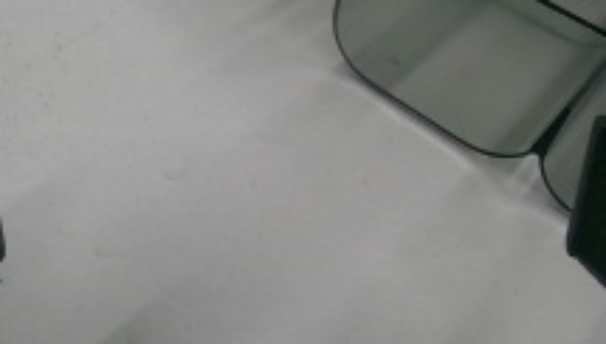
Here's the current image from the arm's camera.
### Has pixel (x=23, y=114) got more than 80 mm of space between it and the camera? Reply YES or NO.
YES

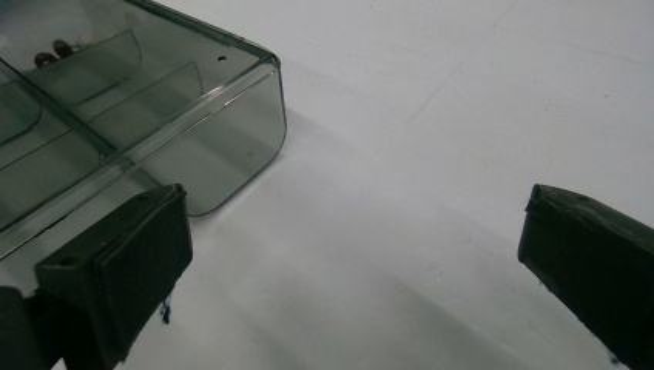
### Has pixel (x=62, y=67) got more than 90 mm of space between it and the camera? Reply YES or NO.
YES

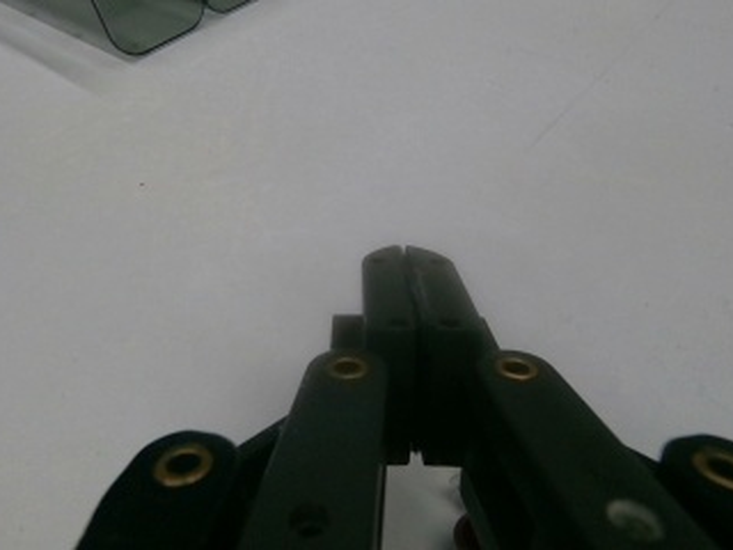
### Has pixel (x=335, y=198) got more than 82 mm of space between it and the camera? Reply YES or NO.
YES

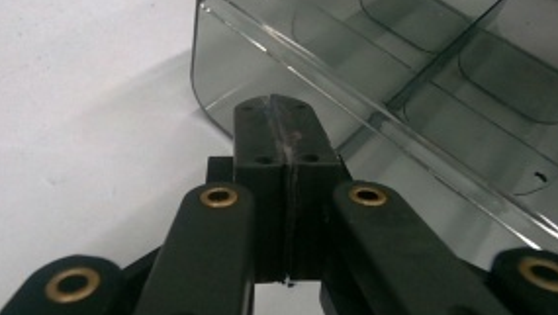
### Has pixel (x=412, y=30) got more than 400 mm of space between it and the camera? Reply YES or NO.
NO

